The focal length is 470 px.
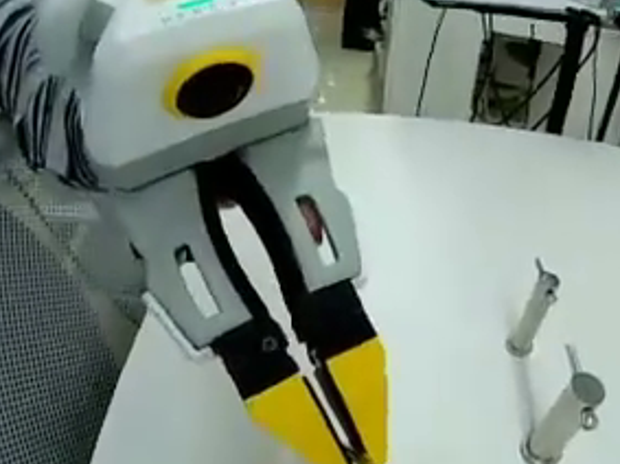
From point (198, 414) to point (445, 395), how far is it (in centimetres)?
14.6

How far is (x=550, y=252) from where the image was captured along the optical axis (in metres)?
0.358

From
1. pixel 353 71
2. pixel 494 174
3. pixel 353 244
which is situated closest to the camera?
pixel 353 244

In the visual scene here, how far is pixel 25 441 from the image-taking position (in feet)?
0.697

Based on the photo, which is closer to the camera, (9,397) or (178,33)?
(178,33)

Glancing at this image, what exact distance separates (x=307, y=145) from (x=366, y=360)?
79 mm

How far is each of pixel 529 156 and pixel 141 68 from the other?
1.636ft

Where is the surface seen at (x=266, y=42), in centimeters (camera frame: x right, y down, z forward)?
(-1.2, -5.1, 11.7)

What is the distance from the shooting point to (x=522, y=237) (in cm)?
37.5

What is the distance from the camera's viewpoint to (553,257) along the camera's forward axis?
1.162 feet

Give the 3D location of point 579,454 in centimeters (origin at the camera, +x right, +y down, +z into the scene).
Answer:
(15.4, 12.7, 21.2)

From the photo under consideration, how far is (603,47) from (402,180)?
1806 mm

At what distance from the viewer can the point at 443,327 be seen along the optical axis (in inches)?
11.64

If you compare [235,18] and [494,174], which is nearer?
[235,18]

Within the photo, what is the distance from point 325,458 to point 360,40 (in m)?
3.721

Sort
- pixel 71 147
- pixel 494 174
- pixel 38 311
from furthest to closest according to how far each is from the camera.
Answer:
pixel 494 174 → pixel 38 311 → pixel 71 147

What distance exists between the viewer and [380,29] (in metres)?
3.334

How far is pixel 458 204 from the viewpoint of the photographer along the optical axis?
416mm

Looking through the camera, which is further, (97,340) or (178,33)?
(97,340)

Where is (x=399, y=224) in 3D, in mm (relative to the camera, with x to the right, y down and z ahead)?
(76, -7, 390)

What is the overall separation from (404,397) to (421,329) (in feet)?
0.183

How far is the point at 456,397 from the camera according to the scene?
25.1cm

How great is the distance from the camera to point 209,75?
0.379ft
